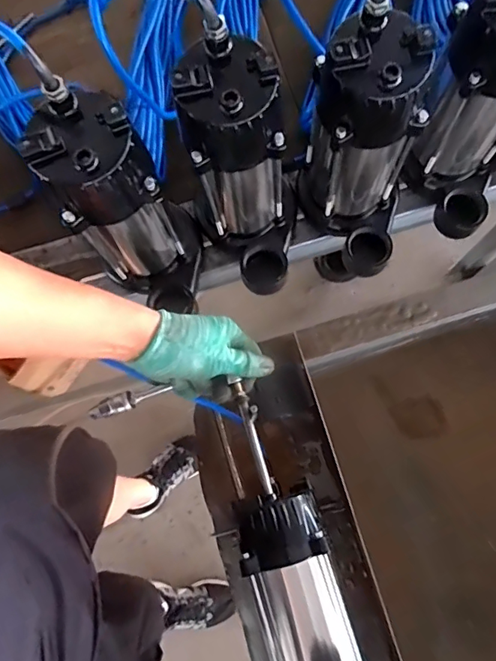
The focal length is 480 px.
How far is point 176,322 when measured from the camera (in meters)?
0.46

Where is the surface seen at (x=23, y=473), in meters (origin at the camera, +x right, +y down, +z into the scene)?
(-0.219, 0.142, 0.469)

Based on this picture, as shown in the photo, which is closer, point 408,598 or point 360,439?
point 408,598

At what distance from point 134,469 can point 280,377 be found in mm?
933

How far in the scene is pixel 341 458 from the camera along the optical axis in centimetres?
80.2

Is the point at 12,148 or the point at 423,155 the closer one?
the point at 423,155

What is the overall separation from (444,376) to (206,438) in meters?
0.46

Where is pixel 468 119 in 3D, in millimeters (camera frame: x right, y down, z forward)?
(231, -218, 500)

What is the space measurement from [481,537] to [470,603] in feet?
0.31

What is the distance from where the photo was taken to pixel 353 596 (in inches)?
19.97

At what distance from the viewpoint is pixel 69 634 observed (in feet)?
1.34

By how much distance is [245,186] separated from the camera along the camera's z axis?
54.5 cm

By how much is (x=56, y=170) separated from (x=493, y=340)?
714 mm

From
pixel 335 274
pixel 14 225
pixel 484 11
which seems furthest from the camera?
pixel 335 274

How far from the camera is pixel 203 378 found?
0.48 metres

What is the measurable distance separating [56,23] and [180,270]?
1.426 ft

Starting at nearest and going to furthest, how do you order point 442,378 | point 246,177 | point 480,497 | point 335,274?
1. point 246,177
2. point 480,497
3. point 442,378
4. point 335,274

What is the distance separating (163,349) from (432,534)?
53.4cm

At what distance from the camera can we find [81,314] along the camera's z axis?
418 millimetres

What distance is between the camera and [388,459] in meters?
0.79

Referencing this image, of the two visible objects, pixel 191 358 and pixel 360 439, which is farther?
pixel 360 439

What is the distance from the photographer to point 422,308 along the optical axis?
1.945ft

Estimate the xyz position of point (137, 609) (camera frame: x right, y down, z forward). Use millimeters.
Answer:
(-167, 428, 710)
